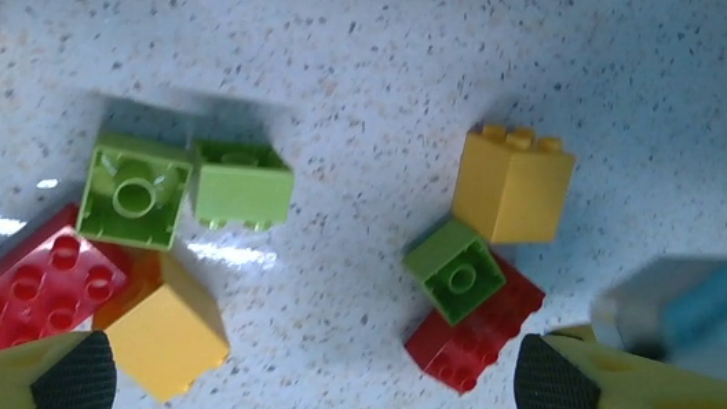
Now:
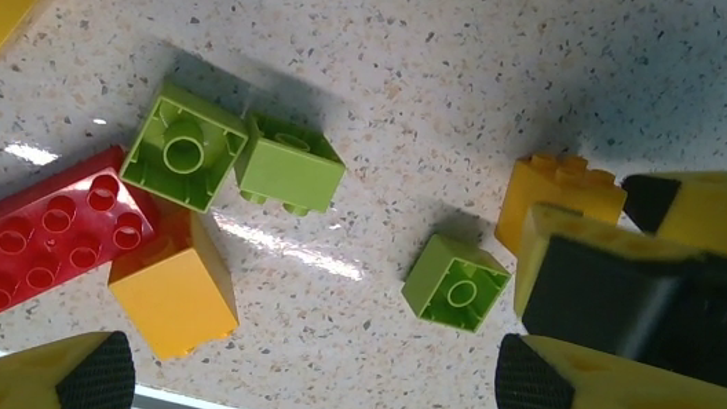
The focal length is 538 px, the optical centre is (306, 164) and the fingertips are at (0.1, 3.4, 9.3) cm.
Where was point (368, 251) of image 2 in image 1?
[346, 247]
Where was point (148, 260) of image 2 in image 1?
[125, 307]
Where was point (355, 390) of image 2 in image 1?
[370, 385]
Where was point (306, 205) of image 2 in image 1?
[266, 219]
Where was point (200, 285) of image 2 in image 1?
[181, 319]
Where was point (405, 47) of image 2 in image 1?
[330, 43]
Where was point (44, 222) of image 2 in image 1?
[14, 294]
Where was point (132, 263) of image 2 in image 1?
[112, 313]
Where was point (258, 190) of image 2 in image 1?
[216, 215]
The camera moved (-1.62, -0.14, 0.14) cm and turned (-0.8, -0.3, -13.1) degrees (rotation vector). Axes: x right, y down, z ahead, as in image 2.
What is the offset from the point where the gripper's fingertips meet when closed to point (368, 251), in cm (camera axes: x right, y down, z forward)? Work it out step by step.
Same point in image 1: (346, 247)
Lens distortion: small
With the camera's turn undone = (346, 247) rotated by (0.8, 0.3, 13.1) degrees = (330, 247)
Shift in x = 330 - 368 = -38 px
Pixels from centre = 330 - 306 = 24 px
Depth = (focal length * move right - pixels from centre * move ahead) / shift = (538 * (-1.62) - 24 * 0.14) / (-38) = (-871.56 - 3.36) / (-38) = -874.92 / (-38) = 23.0 cm
Right of the camera = (x - centre x) * depth / focal length = (368 - 306) * 23.0 / 538 = 2.7 cm
Down from the camera = (y - centre y) * depth / focal length = (251 - 164) * 23.0 / 538 = 3.7 cm
From the fingertips = (right, down, depth) - fingertips = (2.7, 3.7, 23.0) - (0.1, 3.4, 9.3) = (2.6, 0.3, 13.7) cm
If I closed now, would that point be between the fingertips? no
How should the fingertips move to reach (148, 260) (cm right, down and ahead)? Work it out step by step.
Same point in image 1: (125, 307)
Lens distortion: small
With the camera's turn undone = (125, 307) rotated by (0.8, 0.3, 13.1) degrees = (102, 255)
Shift in x = 102 - 148 = -46 px
Pixels from centre = 102 - 306 = -204 px
Depth = (focal length * move right - pixels from centre * move ahead) / shift = (538 * (-1.62) - (-204) * 0.14) / (-46) = (-871.56 - (-28.56)) / (-46) = -843 / (-46) = 18.3 cm
Right of the camera = (x - centre x) * depth / focal length = (148 - 306) * 18.3 / 538 = -5.4 cm
Down from the camera = (y - centre y) * depth / focal length = (260 - 164) * 18.3 / 538 = 3.3 cm
From the fingertips = (right, down, depth) - fingertips = (-5.4, 3.3, 18.3) - (0.1, 3.4, 9.3) = (-5.5, -0.1, 9.0) cm
If I closed now, would that point be between the fingertips? no
